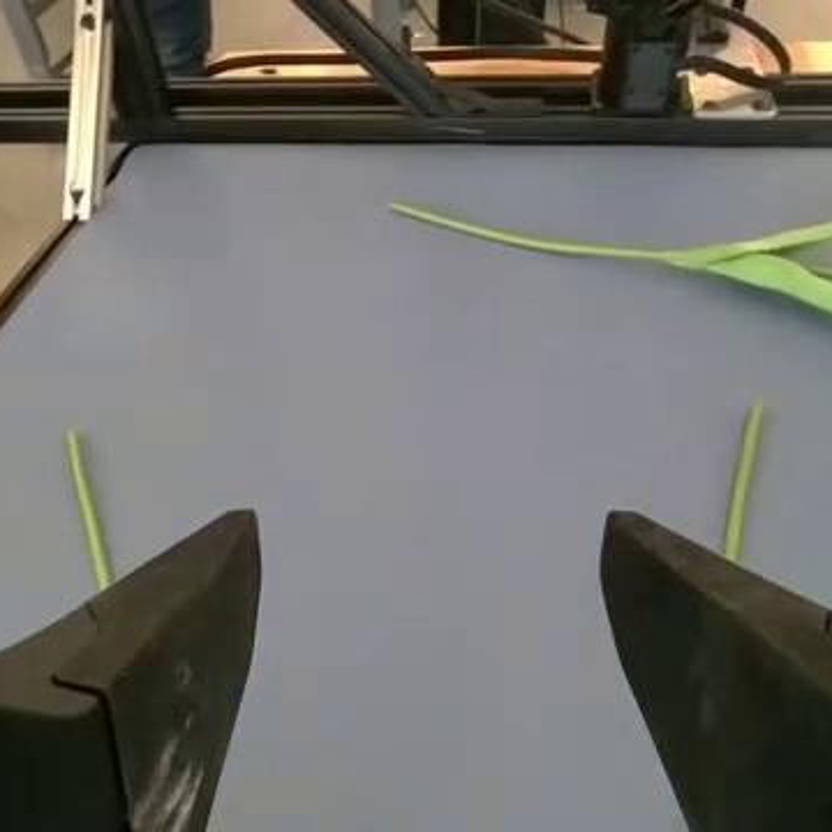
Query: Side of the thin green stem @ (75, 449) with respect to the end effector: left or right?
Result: That's left.
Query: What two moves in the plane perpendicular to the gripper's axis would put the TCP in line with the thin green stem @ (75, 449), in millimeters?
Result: You'd move 147mm to the left and 81mm down.
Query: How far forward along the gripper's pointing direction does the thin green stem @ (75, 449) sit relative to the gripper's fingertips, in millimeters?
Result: Still 226mm.
